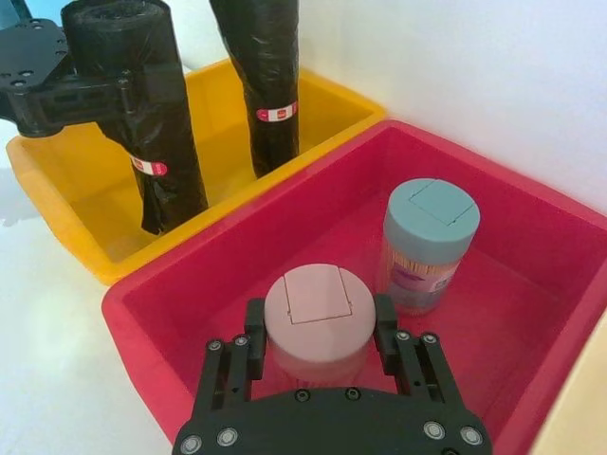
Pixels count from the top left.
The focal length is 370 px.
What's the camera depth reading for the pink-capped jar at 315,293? ~16.1cm.
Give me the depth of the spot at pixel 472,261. ~27.3cm.
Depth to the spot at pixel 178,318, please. ~22.4cm.
